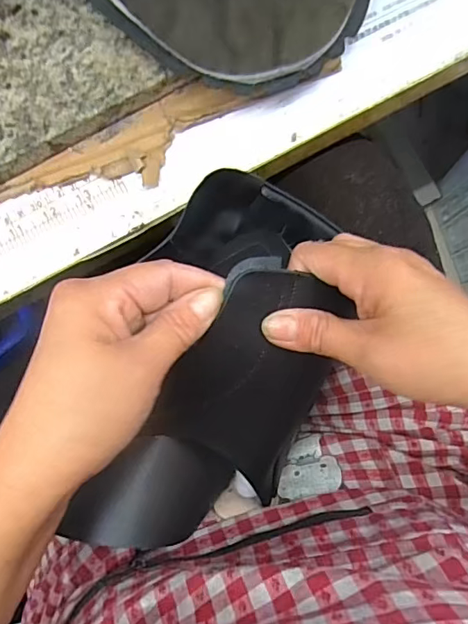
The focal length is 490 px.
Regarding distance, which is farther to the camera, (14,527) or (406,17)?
(406,17)

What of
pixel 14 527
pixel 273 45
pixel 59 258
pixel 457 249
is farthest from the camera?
pixel 457 249

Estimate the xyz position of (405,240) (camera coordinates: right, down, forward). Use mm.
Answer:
(136, -56, 390)

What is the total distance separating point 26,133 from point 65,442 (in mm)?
206

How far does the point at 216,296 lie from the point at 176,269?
2.5cm

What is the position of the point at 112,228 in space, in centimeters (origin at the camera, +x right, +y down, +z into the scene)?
(-8.2, -5.6, 33.2)

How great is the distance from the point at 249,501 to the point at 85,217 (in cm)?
22.2

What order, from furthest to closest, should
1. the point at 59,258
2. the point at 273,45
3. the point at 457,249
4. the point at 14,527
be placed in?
the point at 457,249 > the point at 59,258 > the point at 273,45 > the point at 14,527

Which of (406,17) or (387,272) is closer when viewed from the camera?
(387,272)

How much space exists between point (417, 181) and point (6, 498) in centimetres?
100.2

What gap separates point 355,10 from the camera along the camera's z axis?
1.029 feet

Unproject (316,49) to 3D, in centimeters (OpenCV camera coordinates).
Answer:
(5.1, -16.2, 30.4)

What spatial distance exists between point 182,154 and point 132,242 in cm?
6.8

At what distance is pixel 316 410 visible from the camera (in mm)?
393

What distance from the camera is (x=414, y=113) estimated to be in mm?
1103

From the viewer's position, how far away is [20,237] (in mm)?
334

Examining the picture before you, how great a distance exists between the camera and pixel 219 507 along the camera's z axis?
0.340 metres

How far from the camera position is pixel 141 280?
0.758 ft

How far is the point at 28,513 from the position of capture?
20.9cm

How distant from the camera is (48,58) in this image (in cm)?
31.3

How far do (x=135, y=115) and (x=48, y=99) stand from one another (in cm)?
5.5

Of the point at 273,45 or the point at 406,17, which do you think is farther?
the point at 406,17

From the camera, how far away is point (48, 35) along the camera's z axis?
315 millimetres
